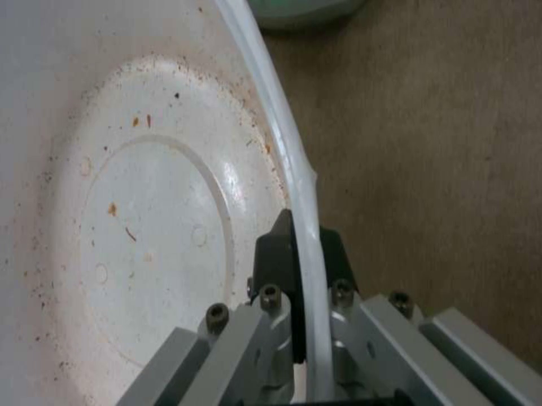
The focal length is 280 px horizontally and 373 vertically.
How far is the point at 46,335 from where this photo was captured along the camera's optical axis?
179 millimetres

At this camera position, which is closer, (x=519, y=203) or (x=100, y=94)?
(x=100, y=94)

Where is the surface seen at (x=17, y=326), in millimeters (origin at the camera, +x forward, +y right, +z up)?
(171, -161, -58)

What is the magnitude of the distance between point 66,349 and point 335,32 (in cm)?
68.8

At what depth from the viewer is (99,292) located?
7.28 inches

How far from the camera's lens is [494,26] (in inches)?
22.64

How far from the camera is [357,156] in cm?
69.3

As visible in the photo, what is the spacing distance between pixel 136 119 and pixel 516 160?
2.378 ft

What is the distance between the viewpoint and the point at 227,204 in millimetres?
167

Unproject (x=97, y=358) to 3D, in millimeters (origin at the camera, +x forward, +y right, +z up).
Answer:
(182, -117, -78)

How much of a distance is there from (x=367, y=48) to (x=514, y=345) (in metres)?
0.60

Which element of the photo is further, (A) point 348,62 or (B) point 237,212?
(A) point 348,62

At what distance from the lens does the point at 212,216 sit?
169mm

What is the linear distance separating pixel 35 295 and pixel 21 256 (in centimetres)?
2.1

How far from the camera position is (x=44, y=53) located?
0.514 ft

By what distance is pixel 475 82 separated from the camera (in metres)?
0.60

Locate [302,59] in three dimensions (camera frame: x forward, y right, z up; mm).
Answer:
(703, 77, 279)

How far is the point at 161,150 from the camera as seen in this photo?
17.5cm

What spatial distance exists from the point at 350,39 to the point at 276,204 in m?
0.61

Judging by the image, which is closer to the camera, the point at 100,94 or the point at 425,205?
the point at 100,94

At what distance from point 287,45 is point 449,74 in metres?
0.38
